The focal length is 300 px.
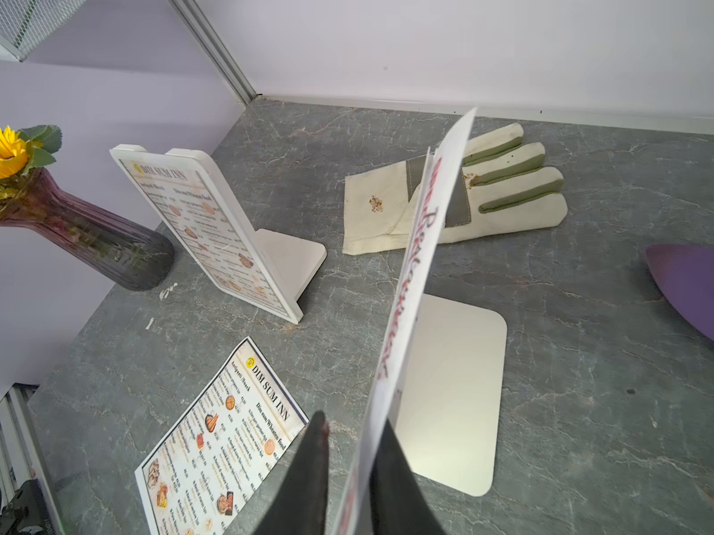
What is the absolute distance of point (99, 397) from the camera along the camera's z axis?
1.471ft

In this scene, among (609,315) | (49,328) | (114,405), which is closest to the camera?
(609,315)

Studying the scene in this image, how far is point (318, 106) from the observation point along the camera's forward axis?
22.13 inches

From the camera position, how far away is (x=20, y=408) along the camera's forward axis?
1.641 ft

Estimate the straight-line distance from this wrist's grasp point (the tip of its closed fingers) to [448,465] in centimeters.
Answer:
21.8

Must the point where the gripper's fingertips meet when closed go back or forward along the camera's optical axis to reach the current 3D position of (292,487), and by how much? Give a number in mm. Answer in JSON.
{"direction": "back", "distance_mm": 31}

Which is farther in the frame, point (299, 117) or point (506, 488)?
point (299, 117)

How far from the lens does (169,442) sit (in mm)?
371

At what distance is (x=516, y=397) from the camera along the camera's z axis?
0.889 ft

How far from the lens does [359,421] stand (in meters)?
0.306

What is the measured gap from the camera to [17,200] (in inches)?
13.42

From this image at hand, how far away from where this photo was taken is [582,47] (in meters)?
0.319

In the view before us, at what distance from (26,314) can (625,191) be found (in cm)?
88.2

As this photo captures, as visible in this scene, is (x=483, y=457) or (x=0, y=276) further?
(x=0, y=276)

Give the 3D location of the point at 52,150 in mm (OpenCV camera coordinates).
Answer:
(-390, -139, 363)

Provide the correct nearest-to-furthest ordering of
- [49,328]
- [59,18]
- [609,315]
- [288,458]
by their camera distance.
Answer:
1. [609,315]
2. [288,458]
3. [59,18]
4. [49,328]

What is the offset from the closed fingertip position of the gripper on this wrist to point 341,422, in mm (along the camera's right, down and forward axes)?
(-14, 100, 215)

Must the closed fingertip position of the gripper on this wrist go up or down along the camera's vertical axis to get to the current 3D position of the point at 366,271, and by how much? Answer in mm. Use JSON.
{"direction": "up", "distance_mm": 45}

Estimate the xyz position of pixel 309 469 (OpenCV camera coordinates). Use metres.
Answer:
(-0.011, 0.043, 0.070)

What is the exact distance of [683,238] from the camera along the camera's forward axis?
0.909ft

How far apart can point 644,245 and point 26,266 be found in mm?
845

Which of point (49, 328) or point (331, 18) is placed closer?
point (331, 18)

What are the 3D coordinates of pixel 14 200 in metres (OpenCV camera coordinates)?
(-0.408, -0.074, 0.337)

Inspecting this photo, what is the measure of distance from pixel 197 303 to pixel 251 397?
0.604 feet

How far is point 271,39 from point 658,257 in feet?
2.020

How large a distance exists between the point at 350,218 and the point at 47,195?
0.395 metres

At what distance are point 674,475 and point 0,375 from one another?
2.930ft
